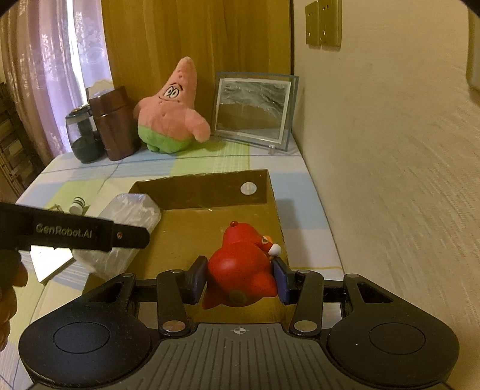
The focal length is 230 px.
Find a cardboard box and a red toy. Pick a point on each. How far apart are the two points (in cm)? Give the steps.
Cardboard box: pixel (199, 206), depth ≈ 36.6 cm
Red toy: pixel (240, 278), depth ≈ 11.6 cm
Offset in the image plane ≈ 7.7 cm
Depth offset = 36.6 − 11.6 = 25.0 cm
Straight-line distance = √(offset in the image plane² + depth offset²) = √(7.7² + 25.0²) = 26.2 cm
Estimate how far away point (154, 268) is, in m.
0.28
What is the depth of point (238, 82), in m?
0.48
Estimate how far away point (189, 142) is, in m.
0.52
